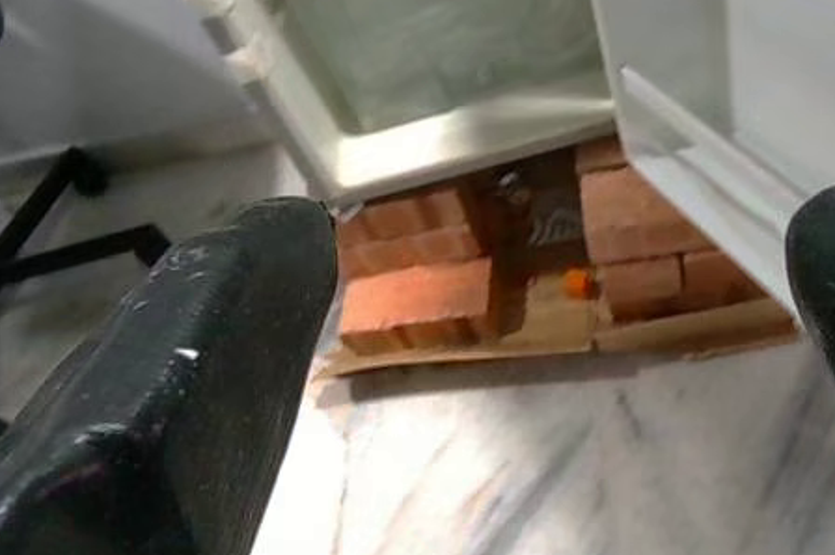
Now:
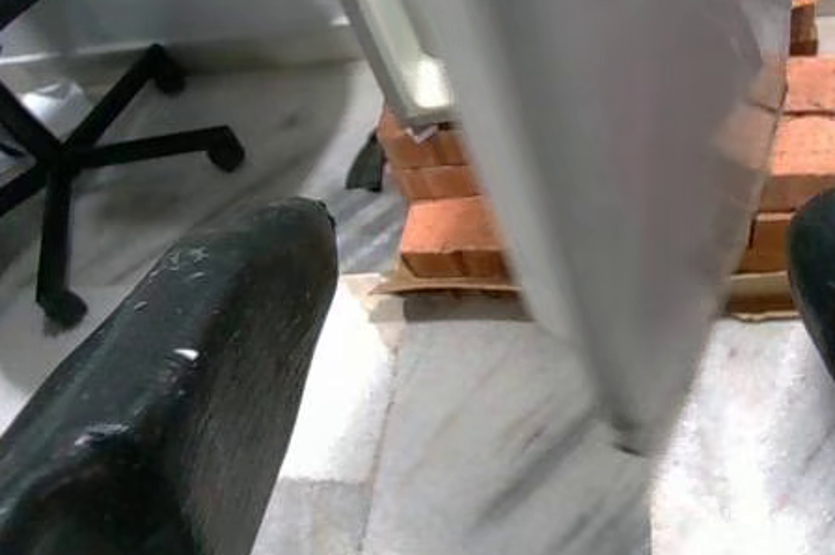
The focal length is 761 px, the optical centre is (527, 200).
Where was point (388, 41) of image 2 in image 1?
[302, 126]
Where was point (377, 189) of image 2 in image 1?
hidden
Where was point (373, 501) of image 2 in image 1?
out of view
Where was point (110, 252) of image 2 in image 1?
[38, 368]
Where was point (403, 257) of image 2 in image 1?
[344, 338]
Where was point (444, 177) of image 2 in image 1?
[378, 252]
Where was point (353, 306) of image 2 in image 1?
hidden
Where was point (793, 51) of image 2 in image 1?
hidden
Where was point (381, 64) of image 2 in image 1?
[296, 149]
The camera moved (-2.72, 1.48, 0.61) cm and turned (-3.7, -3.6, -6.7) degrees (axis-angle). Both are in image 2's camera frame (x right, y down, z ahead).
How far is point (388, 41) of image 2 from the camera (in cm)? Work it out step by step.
Match in image 1: (302, 126)
Lens distortion: small
With the camera's turn undone = (302, 126) rotated by (3.7, 3.6, 6.7) degrees = (364, 55)
Disparity in x = 364 − 388 = -24 px
Pixels from centre = 364 − 527 = -163 px
Depth = (focal length × move right − pixels from centre × move ahead) ÷ disparity = (761 × (-2.72) − (-163) × 0.61) ÷ (-24) = (-2069.92 − (-99.43)) ÷ (-24) = -1970.49 ÷ (-24) = 82.1 cm
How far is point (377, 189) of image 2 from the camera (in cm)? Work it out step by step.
Match in image 1: hidden, so can't triangulate
Estimated depth ≈ 115.5 cm
